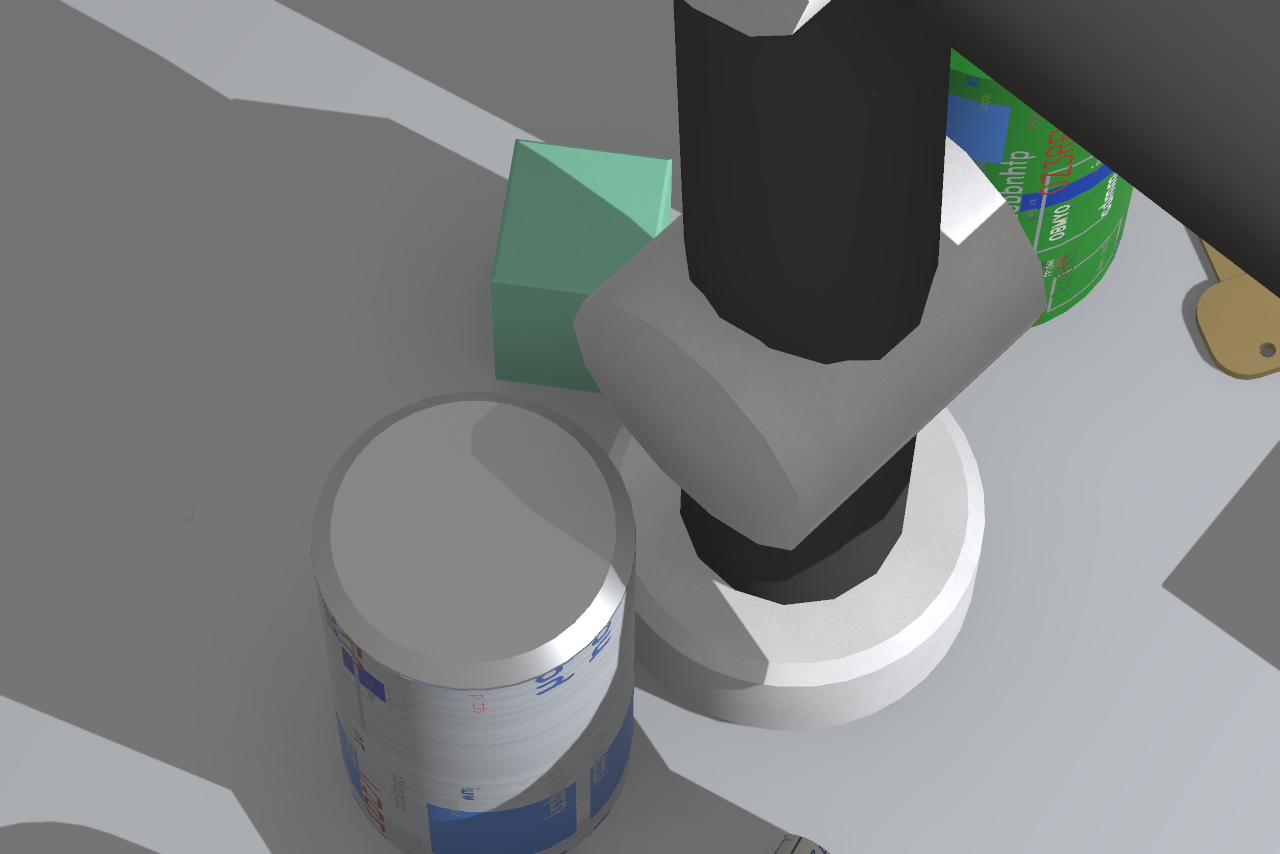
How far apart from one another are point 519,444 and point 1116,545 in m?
0.185

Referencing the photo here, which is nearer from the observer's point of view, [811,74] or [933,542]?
[811,74]

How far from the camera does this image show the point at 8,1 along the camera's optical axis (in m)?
1.094

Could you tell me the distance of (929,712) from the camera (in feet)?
3.337

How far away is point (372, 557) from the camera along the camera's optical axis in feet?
2.951

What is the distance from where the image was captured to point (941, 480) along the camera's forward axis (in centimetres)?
100.3

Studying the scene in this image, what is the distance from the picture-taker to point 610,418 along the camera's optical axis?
41.24 inches

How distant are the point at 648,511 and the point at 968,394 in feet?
0.313

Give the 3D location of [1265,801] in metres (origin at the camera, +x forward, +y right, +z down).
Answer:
(1.008, 0.142, 0.085)

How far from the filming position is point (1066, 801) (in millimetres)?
1008

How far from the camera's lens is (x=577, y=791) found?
3.173ft

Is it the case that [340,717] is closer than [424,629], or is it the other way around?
[424,629]

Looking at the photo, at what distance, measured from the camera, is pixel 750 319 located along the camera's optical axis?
87.1 centimetres

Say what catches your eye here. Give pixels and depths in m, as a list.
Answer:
- block (566, 250): 1.007 m

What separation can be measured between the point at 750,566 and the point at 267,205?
17.0 cm

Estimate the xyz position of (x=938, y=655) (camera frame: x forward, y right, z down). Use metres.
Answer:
(1.012, 0.068, 0.052)

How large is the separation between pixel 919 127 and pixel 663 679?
0.229m

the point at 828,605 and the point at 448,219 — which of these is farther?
the point at 448,219
